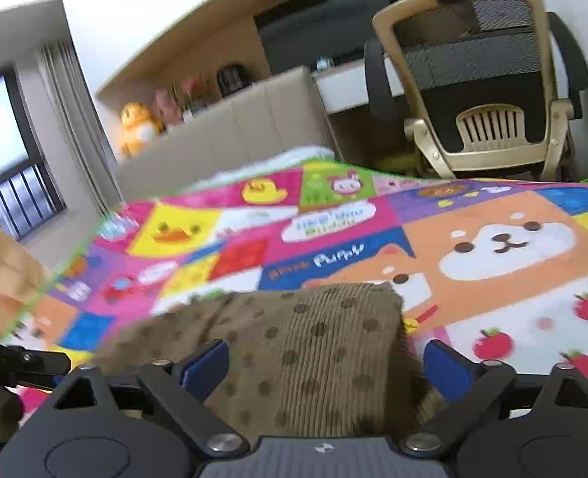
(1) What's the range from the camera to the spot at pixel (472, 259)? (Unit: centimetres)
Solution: I'd estimate 30.1 centimetres.
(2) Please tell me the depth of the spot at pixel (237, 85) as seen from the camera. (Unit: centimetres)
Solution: That's 183.6 centimetres.
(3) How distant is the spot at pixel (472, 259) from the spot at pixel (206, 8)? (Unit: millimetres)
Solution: approx 1694 millimetres
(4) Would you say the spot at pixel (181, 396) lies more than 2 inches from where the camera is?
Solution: Yes
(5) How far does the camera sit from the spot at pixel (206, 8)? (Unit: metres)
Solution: Close to 1.355 metres.
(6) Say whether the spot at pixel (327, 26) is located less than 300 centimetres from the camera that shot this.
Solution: Yes
